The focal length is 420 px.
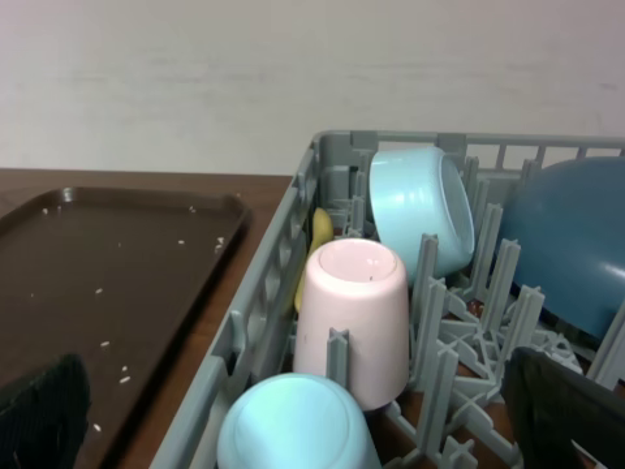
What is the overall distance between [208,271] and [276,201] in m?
0.178

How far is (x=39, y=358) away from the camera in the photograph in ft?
1.038

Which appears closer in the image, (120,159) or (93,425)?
(93,425)

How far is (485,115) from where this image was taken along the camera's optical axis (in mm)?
559

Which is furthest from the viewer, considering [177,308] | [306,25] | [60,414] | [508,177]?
[306,25]

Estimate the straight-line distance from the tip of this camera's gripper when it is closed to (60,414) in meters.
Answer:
0.047

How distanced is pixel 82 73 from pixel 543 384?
68.1cm

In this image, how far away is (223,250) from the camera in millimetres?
430

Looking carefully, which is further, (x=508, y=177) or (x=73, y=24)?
(x=73, y=24)

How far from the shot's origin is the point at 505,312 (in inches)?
12.74

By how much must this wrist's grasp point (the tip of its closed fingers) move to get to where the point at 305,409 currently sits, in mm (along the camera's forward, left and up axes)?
(66, -3, -32)

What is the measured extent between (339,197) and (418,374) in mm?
266

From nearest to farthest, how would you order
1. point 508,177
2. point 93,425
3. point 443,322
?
point 93,425, point 443,322, point 508,177

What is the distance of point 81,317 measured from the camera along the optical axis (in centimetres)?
35.8

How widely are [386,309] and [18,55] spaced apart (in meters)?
0.656

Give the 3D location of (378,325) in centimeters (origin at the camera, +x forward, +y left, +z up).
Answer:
(23.1, -3.5, -4.9)

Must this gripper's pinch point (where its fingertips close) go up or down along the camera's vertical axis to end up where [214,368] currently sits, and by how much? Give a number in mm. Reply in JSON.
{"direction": "down", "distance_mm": 26}

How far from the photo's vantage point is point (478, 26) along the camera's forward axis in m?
0.510

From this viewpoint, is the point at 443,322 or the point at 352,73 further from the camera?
the point at 352,73

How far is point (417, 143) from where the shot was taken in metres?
0.474

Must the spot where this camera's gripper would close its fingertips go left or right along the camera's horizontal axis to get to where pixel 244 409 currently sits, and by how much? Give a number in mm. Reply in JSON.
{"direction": "left", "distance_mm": 21}

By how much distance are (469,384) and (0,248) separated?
0.494 meters

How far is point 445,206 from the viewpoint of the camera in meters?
0.322

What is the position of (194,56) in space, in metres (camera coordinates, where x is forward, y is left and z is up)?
(0.559, 0.159, 0.240)

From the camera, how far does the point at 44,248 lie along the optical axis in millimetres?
454

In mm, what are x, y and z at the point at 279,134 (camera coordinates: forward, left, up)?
(601, 48, 142)

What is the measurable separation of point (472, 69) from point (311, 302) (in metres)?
0.430
